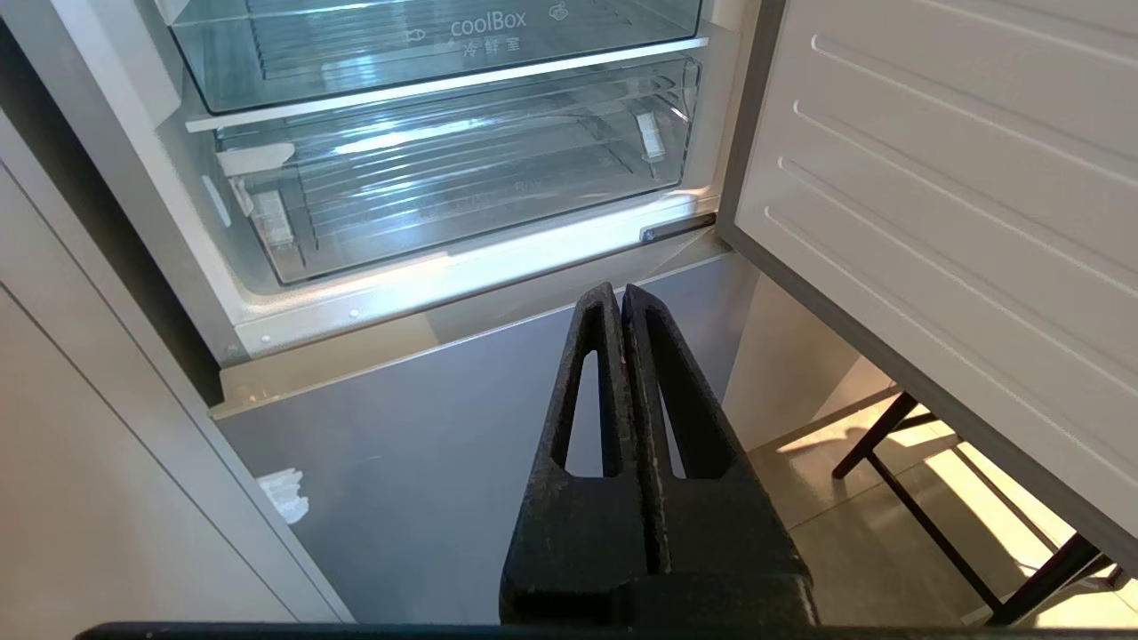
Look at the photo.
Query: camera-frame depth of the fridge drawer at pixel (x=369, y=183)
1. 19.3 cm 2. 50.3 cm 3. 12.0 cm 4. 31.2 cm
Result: 2
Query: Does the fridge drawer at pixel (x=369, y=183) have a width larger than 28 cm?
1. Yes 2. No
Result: 2
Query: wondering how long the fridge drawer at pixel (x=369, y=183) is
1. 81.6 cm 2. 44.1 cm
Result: 2
